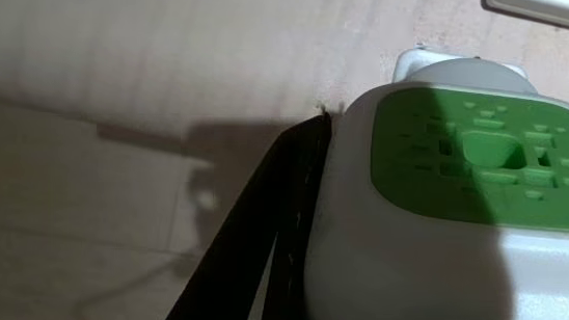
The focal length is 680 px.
Operator: From the viewpoint of this shot, is the green square at 498,171 under 41 mm away? Yes or no?
Robot: no
Operator: From the viewpoint of this shot, is the spot at pixel 526,292 under 50 mm away? Yes or no?
Robot: no
Operator: From the viewpoint of this shot, is the spot at pixel 414,245 under 30 mm away? Yes or no?
Robot: no
Operator: From the viewpoint of this shot, is the spot at pixel 388,112 under 220 mm away? Yes or no?
Robot: yes
Operator: From the viewpoint of this shot, is the spot at pixel 512,291 under 200 mm away? Yes or no?
Robot: yes
Operator: From the viewpoint of this shot, is the spot at pixel 546,256 under 200 mm away? Yes or no?
Robot: yes
Operator: Is the spot at pixel 151,94 nearer to the point the photo was taken from than the spot at pixel 511,213? Yes or no?
Robot: no
Operator: I'd like to know the distance between the spot at pixel 511,213 and the green square at 498,171.
Robot: 8 mm
